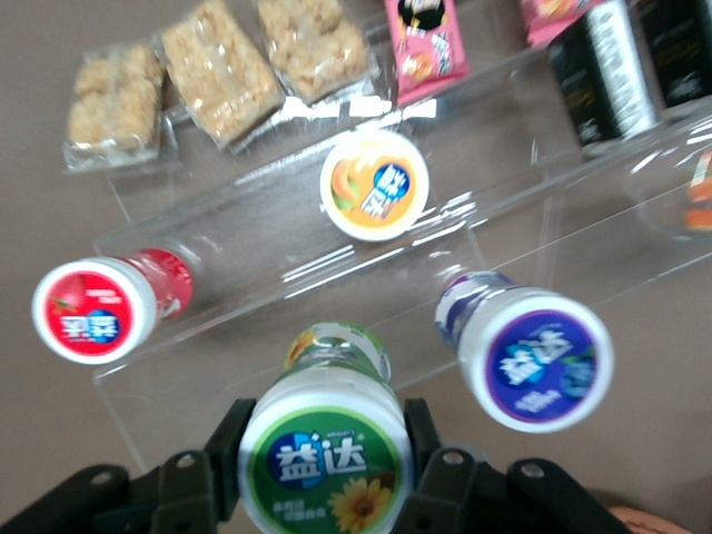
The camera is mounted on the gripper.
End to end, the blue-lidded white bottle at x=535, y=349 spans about 9 centimeters.
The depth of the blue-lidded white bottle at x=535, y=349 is 16 centimeters.
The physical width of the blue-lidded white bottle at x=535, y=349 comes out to 5 centimeters.
